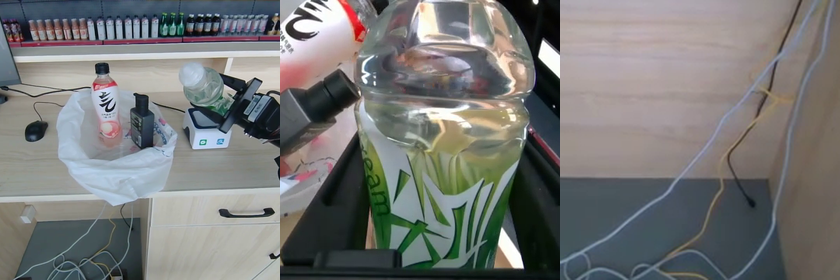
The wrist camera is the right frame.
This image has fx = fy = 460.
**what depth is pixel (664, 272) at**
119.2 cm

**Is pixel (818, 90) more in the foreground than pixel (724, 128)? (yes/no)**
Yes

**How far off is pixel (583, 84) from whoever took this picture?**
107.9 cm

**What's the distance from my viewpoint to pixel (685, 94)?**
112.3 cm

